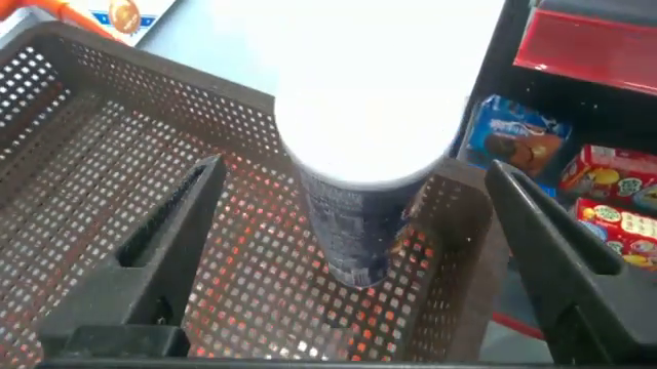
Question: What is the distance between the camera and the chip can at pixel (358,214)?
Answer: 14.1 cm

Question: Looking at this photo, what's the depth of the surface at (107,229)?
Answer: 33.9 cm

Question: How far away from the viewer does the surface at (250,247) sit?
Answer: 32.1 cm

